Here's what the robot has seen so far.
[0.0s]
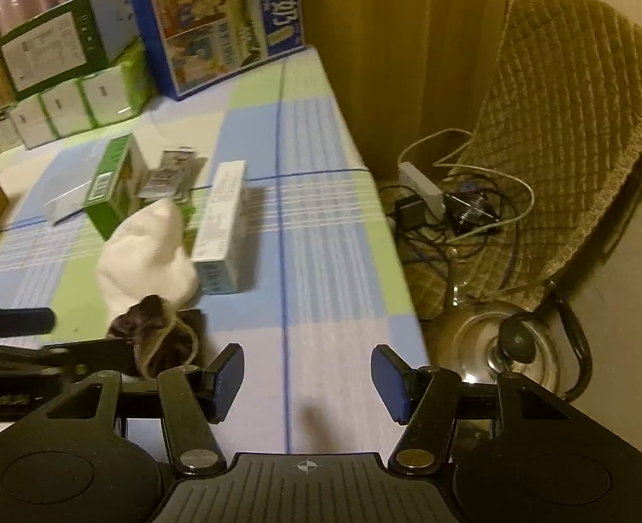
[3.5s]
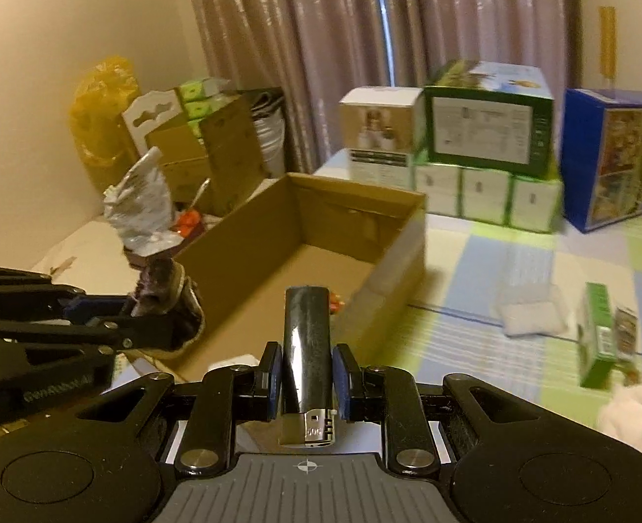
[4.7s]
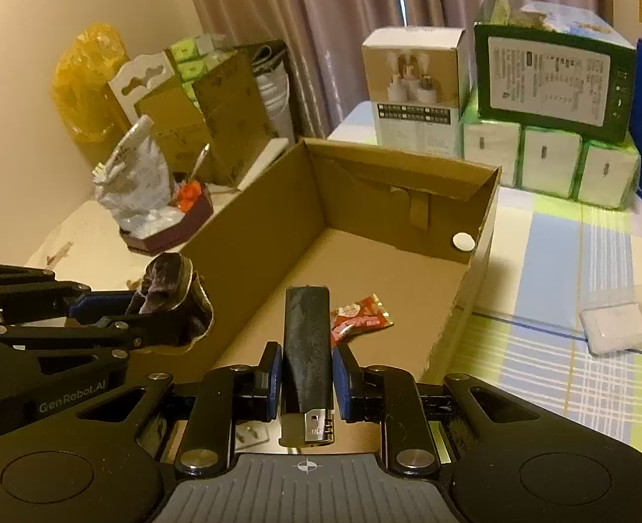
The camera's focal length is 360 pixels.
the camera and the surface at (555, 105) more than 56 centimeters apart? no
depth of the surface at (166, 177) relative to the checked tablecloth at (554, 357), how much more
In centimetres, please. 78.5
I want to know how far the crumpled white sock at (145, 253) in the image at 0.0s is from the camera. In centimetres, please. 25.7
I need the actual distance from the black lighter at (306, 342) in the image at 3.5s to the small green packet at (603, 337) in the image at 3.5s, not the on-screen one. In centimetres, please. 35.1
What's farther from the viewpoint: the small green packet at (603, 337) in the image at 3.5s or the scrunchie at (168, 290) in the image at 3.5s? small green packet
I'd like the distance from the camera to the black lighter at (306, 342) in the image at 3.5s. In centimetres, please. 15.1
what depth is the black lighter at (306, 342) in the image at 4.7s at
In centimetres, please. 15.2
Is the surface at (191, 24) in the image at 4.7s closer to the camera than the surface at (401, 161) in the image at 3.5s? no
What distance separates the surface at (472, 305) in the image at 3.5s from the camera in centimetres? 45.5
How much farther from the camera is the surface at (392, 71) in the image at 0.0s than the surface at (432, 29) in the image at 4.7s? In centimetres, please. 29.7
